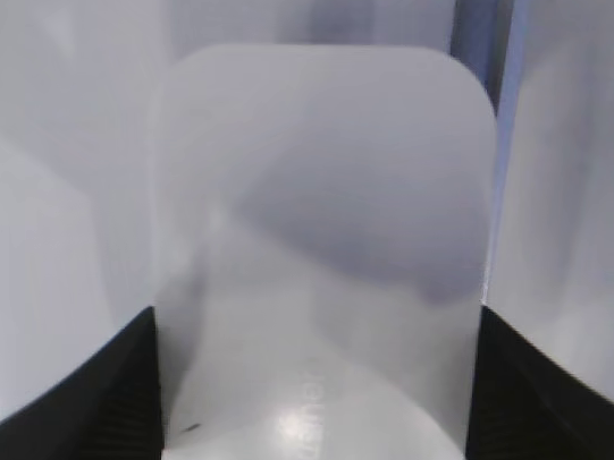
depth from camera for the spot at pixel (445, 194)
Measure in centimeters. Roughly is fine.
10 cm.
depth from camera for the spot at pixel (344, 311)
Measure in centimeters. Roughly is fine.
10 cm.
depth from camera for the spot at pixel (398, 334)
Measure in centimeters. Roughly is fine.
10 cm.
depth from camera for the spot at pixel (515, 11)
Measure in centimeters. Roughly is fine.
14 cm.
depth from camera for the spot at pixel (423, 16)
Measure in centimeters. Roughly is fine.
14 cm.
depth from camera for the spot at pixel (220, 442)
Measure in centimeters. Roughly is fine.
11 cm.
